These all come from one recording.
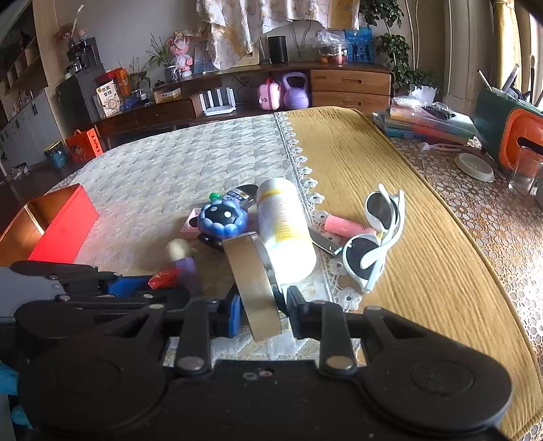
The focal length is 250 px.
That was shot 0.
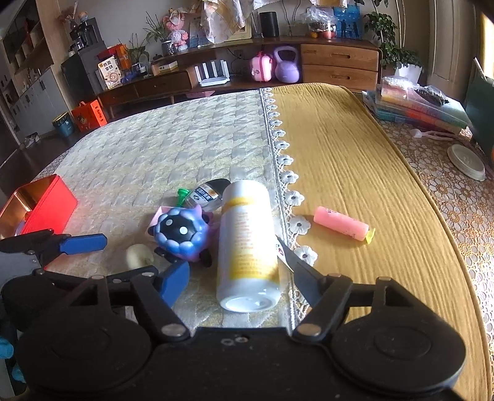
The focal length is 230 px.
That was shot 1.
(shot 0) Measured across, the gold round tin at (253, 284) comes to 0.6 inches.
